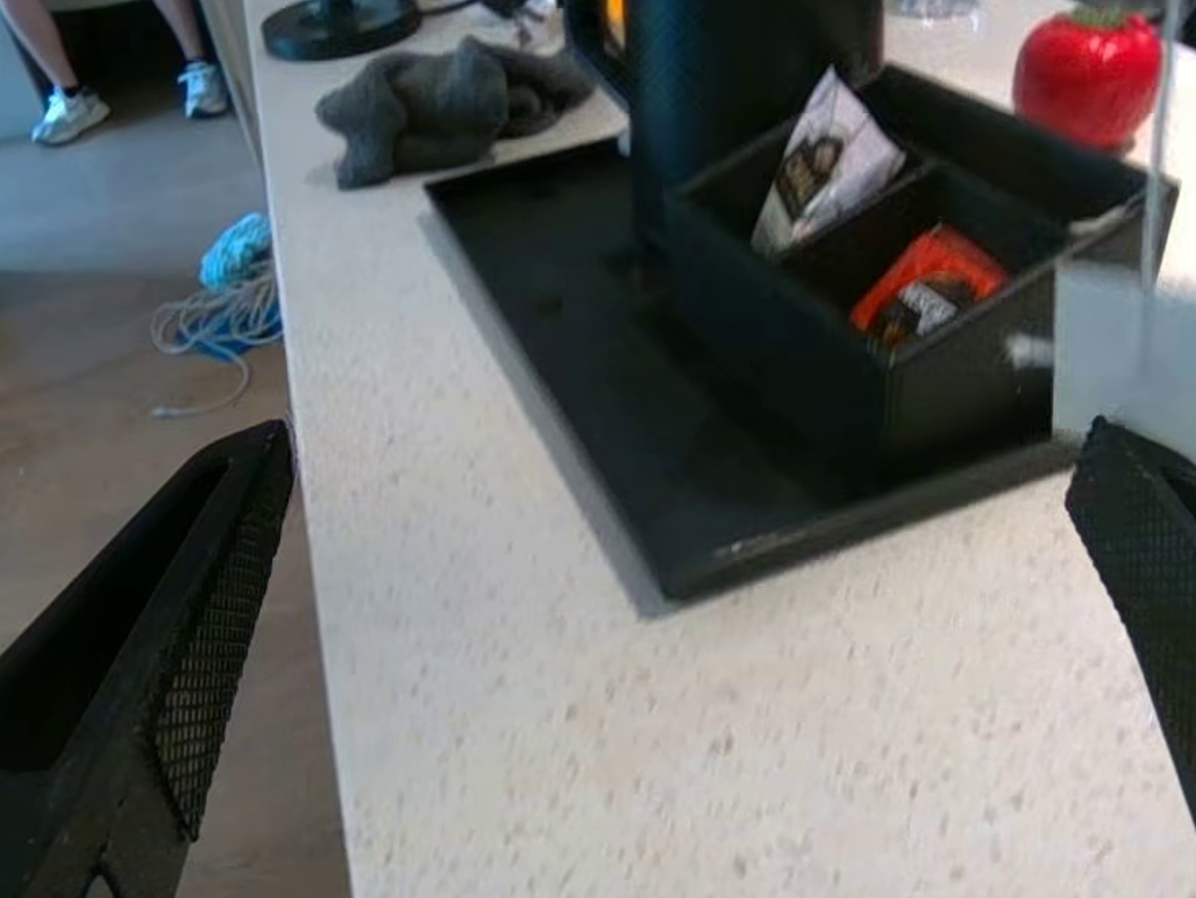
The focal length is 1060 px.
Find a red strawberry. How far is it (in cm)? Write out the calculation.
Pixel: (1085, 66)
Edge pixels: (1017, 56), (1157, 91)
Size in pixels = √((1157 - 1017)² + (91 - 56)²) = 144 px
True size ≈ 7.6 cm
Depth = focal length × true size / size in pixels = 1060 × 7.6 / 144 = 55.9 cm
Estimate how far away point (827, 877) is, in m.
0.279
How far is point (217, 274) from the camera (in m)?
2.310
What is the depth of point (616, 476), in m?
0.427
